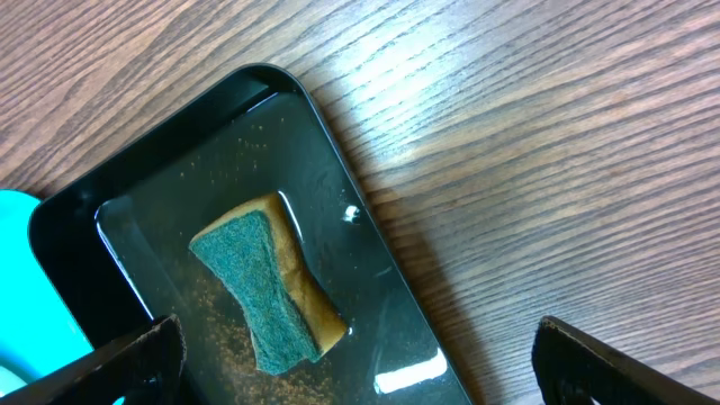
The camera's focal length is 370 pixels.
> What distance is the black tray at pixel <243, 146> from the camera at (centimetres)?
Close to 21.3 cm.
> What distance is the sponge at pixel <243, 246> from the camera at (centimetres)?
Close to 19.2 cm.
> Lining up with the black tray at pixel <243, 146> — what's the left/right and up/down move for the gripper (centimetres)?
About 6.7 cm to the left and 1.1 cm up.
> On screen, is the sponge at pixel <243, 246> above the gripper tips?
Yes.
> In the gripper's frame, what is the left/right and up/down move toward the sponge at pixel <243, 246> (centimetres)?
The alignment correction needed for the sponge at pixel <243, 246> in gripper coordinates is 6.0 cm to the left and 3.0 cm down.
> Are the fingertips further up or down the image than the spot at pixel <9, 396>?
The fingertips are further up in the image.
